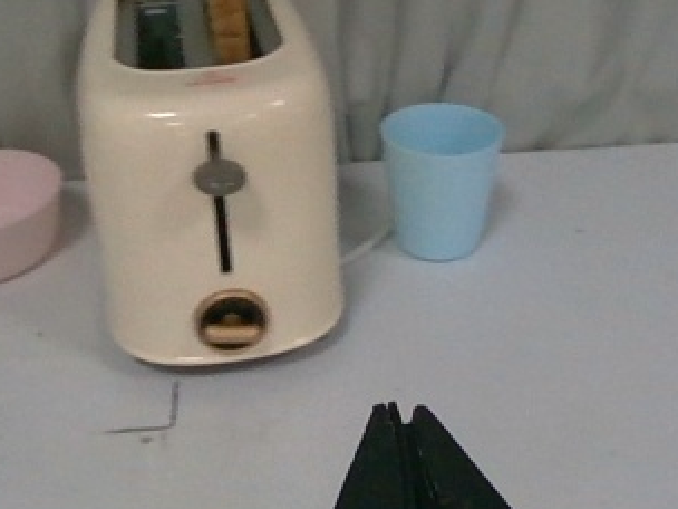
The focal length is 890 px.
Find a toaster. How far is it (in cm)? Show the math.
Position in the image: (210, 157)
Opposite edges: (87, 182), (336, 157)
Apparent size = √((336 − 87)² + (182 − 157)²) = 250 px
Physical size ≈ 12.7 cm
Distance = focal length × physical size ÷ apparent size = 890 × 12.7 ÷ 250 = 45.2 cm
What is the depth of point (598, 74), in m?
0.667
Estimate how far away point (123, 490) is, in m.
0.423
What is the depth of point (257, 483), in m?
0.423
